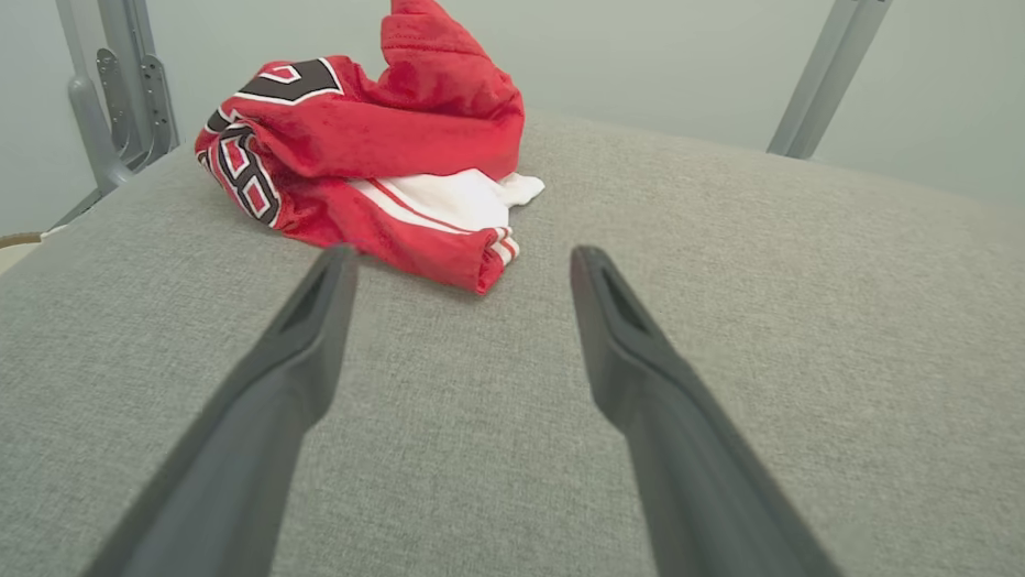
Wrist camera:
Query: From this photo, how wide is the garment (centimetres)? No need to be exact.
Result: 15 centimeters.
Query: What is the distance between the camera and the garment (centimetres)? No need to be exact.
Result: 27 centimeters.
